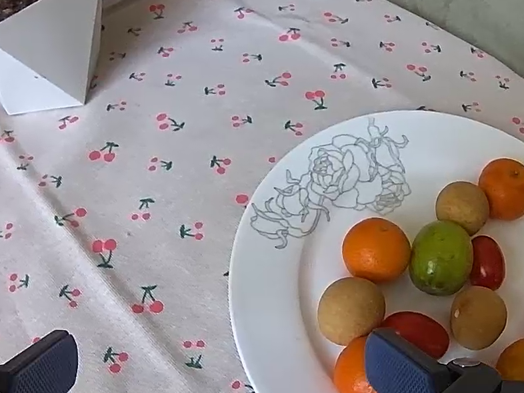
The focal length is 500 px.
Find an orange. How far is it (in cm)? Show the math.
Location: (375, 250)
Edge pixels: (343, 240), (409, 259)
Size in pixels = √((409 − 343)² + (259 − 240)²) = 69 px
True size ≈ 3.0 cm
Depth = focal length × true size / size in pixels = 500 × 3.0 / 69 = 21.7 cm
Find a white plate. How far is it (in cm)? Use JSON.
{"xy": [386, 166], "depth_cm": 25.1}
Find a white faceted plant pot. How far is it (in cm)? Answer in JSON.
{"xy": [38, 57], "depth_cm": 26.3}
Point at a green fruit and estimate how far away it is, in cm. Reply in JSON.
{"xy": [441, 256], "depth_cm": 19.8}
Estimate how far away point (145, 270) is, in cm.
23.7
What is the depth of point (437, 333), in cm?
18.9
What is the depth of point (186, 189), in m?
0.263
